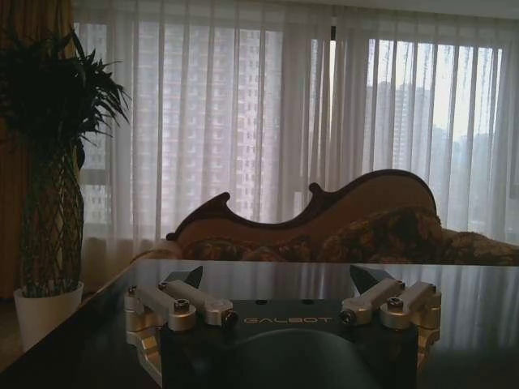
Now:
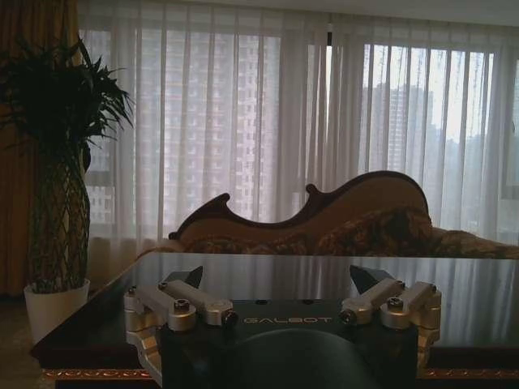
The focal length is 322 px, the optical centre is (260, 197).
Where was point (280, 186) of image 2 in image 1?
[281, 185]
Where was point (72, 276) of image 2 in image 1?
[65, 279]
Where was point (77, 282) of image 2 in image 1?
[70, 285]
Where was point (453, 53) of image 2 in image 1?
[461, 48]
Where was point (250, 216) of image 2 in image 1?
[250, 216]
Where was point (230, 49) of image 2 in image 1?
[231, 44]
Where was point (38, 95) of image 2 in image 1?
[28, 88]
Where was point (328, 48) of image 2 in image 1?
[332, 43]
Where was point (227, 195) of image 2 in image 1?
[227, 194]
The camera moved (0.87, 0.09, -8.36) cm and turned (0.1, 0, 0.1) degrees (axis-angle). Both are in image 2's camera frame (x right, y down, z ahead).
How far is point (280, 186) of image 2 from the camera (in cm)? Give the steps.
In image 1: (281, 185)
Lens distortion: small
Corrected for the turn = (281, 185) rotated by (-0.1, 0, -0.1) degrees = (281, 186)
Shift in x = 281 − 280 = 1 px, too small to triangulate
Depth ≈ 262.7 cm
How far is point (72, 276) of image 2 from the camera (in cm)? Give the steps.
In image 1: (65, 279)
Lens distortion: small
Corrected for the turn = (65, 279) rotated by (-0.1, 0, -0.1) degrees = (65, 280)
Shift in x = 65 − 72 = -7 px, too small to triangulate
Depth ≈ 187.9 cm
